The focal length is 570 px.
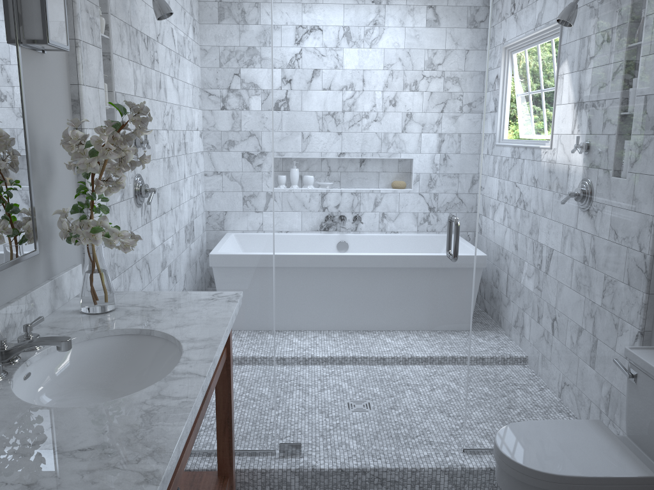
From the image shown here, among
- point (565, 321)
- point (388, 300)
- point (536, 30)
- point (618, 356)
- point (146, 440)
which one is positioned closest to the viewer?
point (146, 440)

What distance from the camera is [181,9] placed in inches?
255

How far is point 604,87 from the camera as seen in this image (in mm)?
5325

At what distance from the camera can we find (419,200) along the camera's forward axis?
20.7ft

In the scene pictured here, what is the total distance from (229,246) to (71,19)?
13.1ft

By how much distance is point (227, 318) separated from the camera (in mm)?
1906

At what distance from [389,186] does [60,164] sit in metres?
4.70

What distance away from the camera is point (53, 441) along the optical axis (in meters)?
1.14

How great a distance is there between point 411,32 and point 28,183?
5.91 meters

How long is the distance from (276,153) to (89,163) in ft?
15.7

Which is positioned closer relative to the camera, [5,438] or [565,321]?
[5,438]

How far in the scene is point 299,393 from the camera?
14.9ft

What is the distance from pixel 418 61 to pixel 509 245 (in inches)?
99.7

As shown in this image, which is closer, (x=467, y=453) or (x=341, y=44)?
(x=467, y=453)

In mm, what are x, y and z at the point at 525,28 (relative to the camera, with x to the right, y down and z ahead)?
(2199, -2397, 6260)

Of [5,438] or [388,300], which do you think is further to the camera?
[388,300]

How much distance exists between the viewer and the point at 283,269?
17.8 feet

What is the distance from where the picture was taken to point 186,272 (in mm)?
5680

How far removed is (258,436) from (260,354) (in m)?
0.90

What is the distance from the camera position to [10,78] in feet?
5.42

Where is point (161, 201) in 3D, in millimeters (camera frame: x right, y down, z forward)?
(-1580, -411, 5400)

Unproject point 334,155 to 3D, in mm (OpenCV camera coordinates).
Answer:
(90, -1015, 6404)

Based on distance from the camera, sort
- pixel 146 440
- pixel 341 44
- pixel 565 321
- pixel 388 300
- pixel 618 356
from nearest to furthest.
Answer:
1. pixel 146 440
2. pixel 618 356
3. pixel 565 321
4. pixel 388 300
5. pixel 341 44
